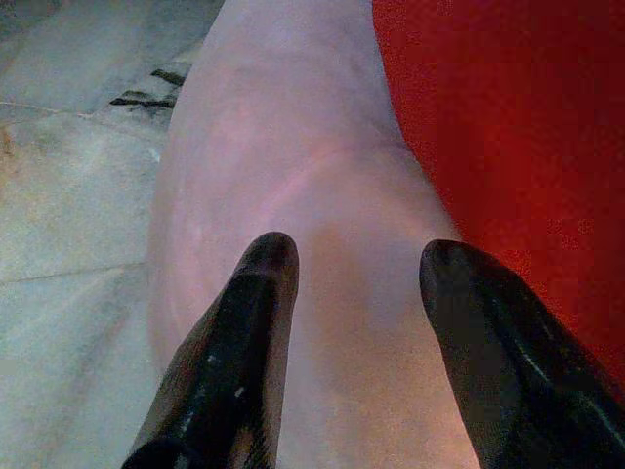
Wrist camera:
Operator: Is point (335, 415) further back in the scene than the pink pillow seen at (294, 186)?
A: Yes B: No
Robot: B
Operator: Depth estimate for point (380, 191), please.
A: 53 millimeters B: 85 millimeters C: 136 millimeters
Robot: C
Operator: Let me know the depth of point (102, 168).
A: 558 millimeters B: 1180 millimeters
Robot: A
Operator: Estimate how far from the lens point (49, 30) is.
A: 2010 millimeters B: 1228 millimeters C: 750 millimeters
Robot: C
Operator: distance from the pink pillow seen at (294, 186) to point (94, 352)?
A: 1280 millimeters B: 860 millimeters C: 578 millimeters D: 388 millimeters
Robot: D
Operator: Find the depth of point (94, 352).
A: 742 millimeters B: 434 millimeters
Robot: B
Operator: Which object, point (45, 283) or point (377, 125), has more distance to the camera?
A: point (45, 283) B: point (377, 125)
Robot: A
